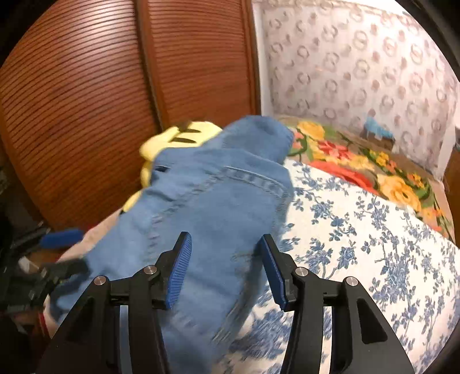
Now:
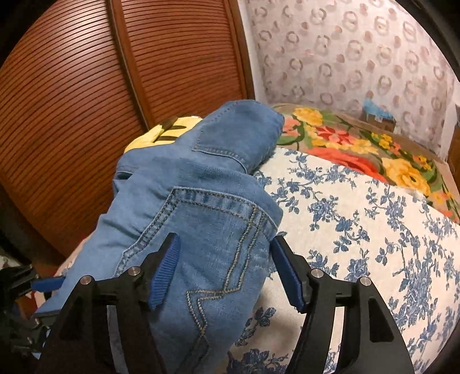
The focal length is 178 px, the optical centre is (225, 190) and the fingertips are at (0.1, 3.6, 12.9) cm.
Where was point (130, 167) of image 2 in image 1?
[167, 162]
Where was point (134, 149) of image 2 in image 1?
[171, 148]
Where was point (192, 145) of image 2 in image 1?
[219, 151]
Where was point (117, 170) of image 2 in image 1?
[154, 164]
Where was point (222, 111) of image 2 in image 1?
[243, 124]
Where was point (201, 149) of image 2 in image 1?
[228, 154]
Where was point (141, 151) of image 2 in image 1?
[176, 150]
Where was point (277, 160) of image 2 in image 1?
[286, 169]
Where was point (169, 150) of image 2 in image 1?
[199, 153]
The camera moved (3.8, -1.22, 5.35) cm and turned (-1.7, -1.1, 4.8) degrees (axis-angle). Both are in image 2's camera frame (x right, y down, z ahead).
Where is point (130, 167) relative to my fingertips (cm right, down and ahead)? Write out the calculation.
Same point in image 1: (167, 162)
Lens distortion: too large to triangulate
Estimated depth ~ 20.2 cm
Right of the camera ~ -12.0 cm
Down from the camera ~ -3.0 cm
Offset = (right, down, depth) - fingertips = (-12.0, -3.0, 20.2) - (0.1, 3.6, 12.9) = (-12.1, -6.6, 7.3) cm
Is that point where the fingertips would close? no
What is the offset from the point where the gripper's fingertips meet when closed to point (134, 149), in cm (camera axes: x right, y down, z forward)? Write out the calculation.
Same point in image 1: (171, 148)
Lens distortion: too large to triangulate
Estimated depth ~ 23.1 cm
Right of the camera ~ -13.2 cm
Down from the camera ~ -5.9 cm
Offset = (right, down, depth) - fingertips = (-13.2, -5.9, 23.1) - (0.1, 3.6, 12.9) = (-13.3, -9.5, 10.2) cm
Is that point where the fingertips would close? no
